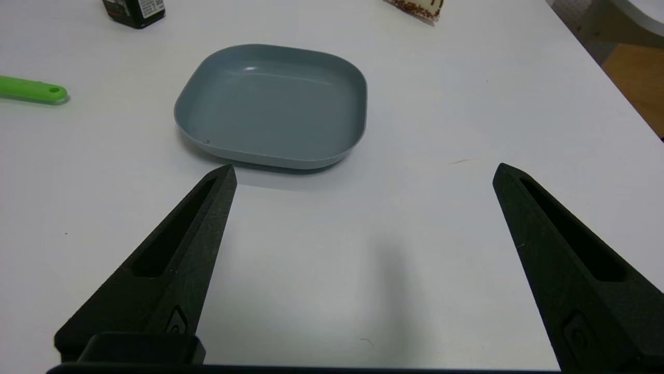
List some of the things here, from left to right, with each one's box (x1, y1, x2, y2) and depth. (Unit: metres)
1. green handle utensil: [0, 76, 67, 102]; 0.242 m
2. gray plastic tray: [174, 45, 367, 169]; 0.272 m

